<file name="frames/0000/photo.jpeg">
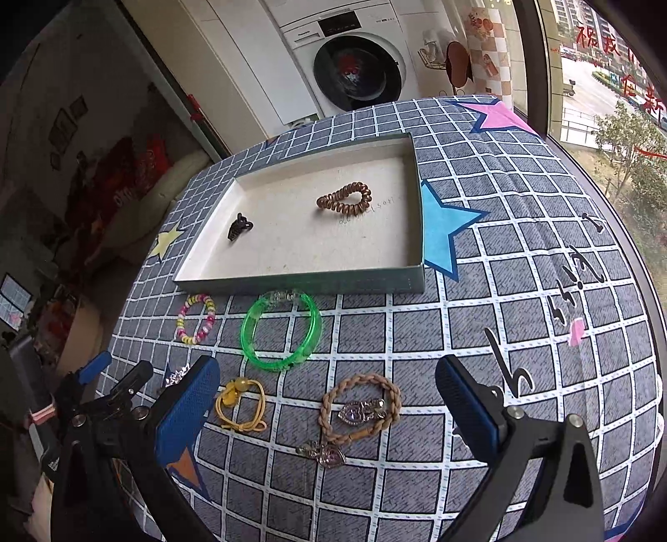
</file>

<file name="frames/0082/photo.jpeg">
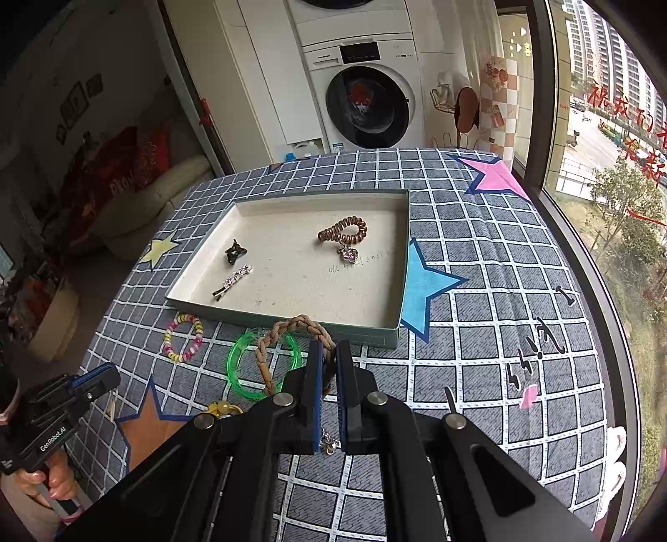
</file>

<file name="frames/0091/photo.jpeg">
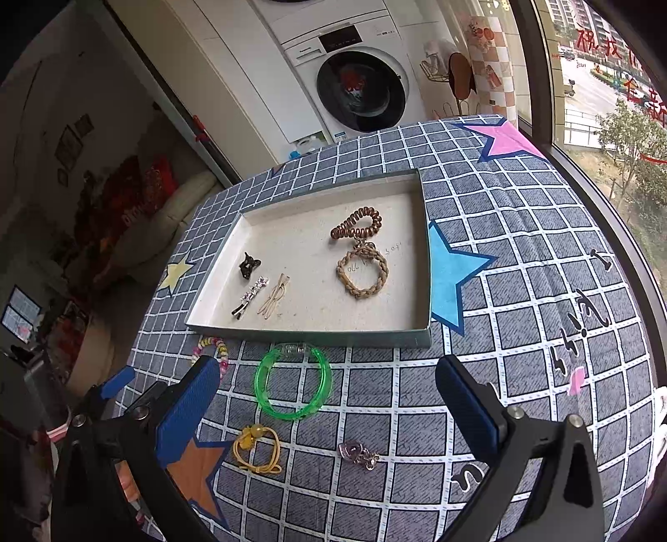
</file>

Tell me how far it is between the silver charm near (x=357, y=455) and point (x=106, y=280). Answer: 3054 mm
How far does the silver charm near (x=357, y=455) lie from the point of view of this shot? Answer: 163 mm
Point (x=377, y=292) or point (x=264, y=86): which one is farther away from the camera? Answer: point (x=264, y=86)
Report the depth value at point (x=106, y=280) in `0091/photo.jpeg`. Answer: 2027 mm
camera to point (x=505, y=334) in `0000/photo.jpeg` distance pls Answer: 149 mm
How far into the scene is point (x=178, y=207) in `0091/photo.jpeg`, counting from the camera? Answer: 1082 mm
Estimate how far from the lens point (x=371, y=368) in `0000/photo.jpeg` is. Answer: 178 mm
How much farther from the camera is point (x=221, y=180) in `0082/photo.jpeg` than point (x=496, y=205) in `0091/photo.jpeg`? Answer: 356 mm
